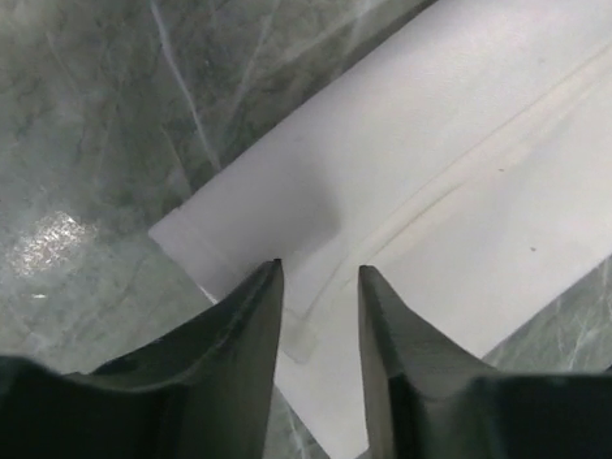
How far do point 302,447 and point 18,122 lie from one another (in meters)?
0.19

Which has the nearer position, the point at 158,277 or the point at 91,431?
the point at 91,431

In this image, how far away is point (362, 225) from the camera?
188 mm

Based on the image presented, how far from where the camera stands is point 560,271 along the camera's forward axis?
24.4 cm

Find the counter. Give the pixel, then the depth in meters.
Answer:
(42, 243), 0.158 meters

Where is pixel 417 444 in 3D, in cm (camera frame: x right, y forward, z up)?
(1.1, 5.0, -2.1)

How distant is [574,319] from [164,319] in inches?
9.34

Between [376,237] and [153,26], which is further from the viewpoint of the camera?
[376,237]

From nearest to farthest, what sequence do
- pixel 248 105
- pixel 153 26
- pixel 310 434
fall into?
pixel 153 26, pixel 248 105, pixel 310 434

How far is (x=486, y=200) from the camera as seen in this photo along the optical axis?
210mm

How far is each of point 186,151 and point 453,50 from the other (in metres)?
0.10

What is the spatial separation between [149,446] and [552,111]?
20.4 cm

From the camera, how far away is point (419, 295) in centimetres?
21.7

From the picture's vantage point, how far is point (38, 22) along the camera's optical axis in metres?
0.13

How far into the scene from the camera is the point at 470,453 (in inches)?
1.31

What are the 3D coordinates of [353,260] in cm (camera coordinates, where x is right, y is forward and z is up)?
(1.8, 19.3, -1.2)

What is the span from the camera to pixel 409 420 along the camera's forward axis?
0.05 m

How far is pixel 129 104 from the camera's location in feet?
0.49
